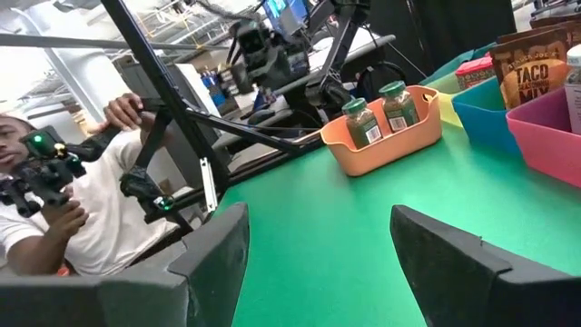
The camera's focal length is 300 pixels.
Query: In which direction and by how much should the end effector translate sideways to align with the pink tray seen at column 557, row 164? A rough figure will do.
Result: right: 26 cm
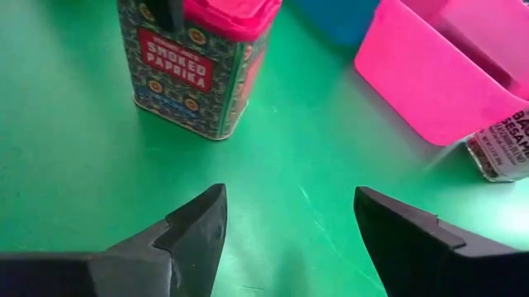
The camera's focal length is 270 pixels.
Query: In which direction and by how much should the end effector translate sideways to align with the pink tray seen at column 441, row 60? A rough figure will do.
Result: right: 11 cm
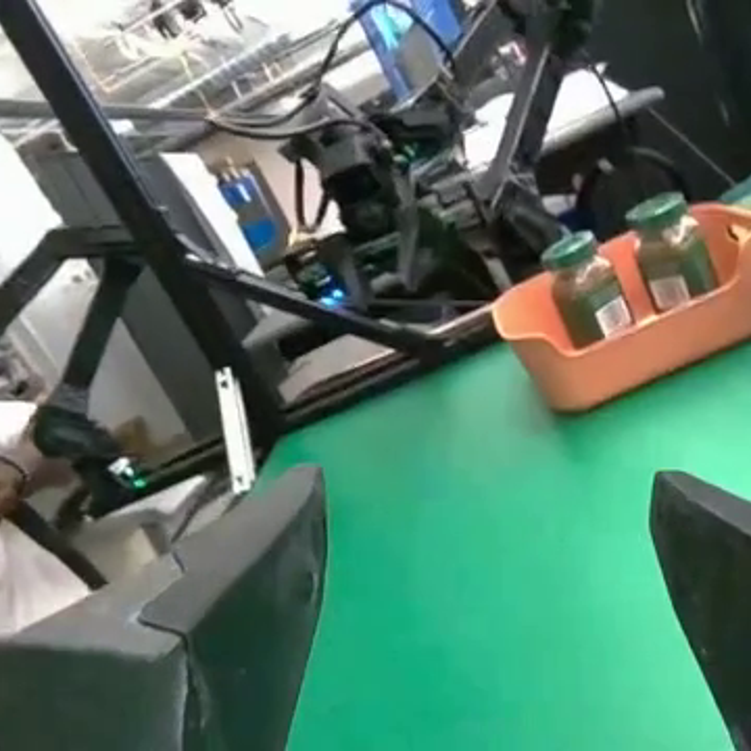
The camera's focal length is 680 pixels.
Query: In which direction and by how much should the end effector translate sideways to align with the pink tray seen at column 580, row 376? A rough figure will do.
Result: right: 10 cm
